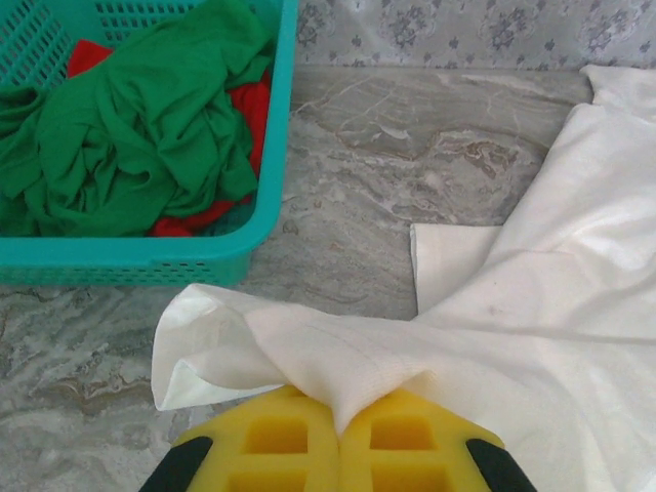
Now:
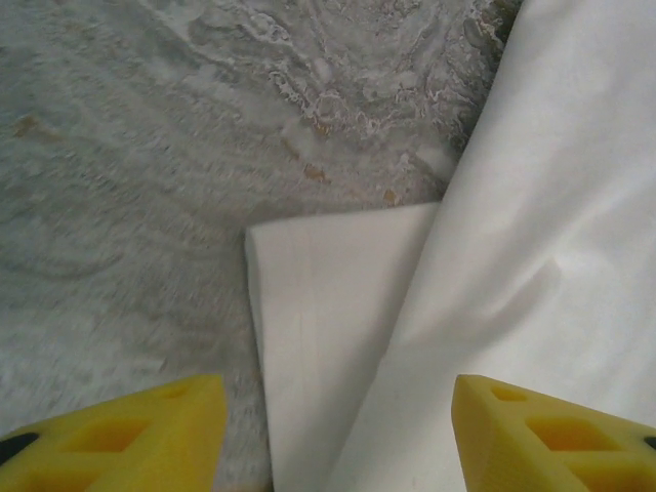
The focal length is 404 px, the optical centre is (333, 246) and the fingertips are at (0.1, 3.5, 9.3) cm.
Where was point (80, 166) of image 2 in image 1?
[351, 260]
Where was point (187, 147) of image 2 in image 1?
[393, 252]
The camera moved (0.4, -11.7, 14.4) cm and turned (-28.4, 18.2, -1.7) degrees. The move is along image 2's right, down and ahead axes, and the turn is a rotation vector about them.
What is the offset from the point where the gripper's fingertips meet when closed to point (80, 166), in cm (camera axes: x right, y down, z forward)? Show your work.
Match in image 1: (351, 260)
Lens distortion: small
Corrected for the turn = (351, 260) rotated by (28.4, -18.2, 1.7) degrees = (214, 38)
Disparity in x = 214 - 80 = 134 px
Pixels from centre = 214 - 333 = -119 px
Depth = (focal length * move right - pixels from centre * move ahead) / disparity = (404 * 0.4 - (-119) * 14.4) / 134 = (161.6 - (-1713.6)) / 134 = 1875.2 / 134 = 14.0 cm
Right of the camera = (x - centre x) * depth / focal length = (80 - 333) * 14.0 / 404 = -8.8 cm
Down from the camera = (y - centre y) * depth / focal length = (166 - 246) * 14.0 / 404 = -2.8 cm
Offset = (right, down, depth) - fingertips = (-8.8, -2.8, 14.0) - (0.1, 3.5, 9.3) = (-8.9, -6.3, 4.7) cm
Between the fingers? no
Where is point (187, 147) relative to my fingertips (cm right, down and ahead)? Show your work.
Match in image 1: (393, 252)
Lens distortion: small
Corrected for the turn = (393, 252) rotated by (28.4, -18.2, 1.7) degrees = (263, 33)
Disparity in y = 33 - 147 = -114 px
Pixels from centre = 33 - 246 = -213 px
Depth = (focal length * move down - pixels from centre * move ahead) / disparity = (404 * (-11.7) - (-213) * 14.4) / (-114) = (-4726.8 - (-3067.2)) / (-114) = -1659.6 / (-114) = 14.6 cm
Right of the camera = (x - centre x) * depth / focal length = (187 - 333) * 14.6 / 404 = -5.3 cm
Down from the camera = (y - centre y) * depth / focal length = (147 - 246) * 14.6 / 404 = -3.6 cm
Offset = (right, down, depth) - fingertips = (-5.3, -3.6, 14.6) - (0.1, 3.5, 9.3) = (-5.4, -7.1, 5.3) cm
Between the fingers? no
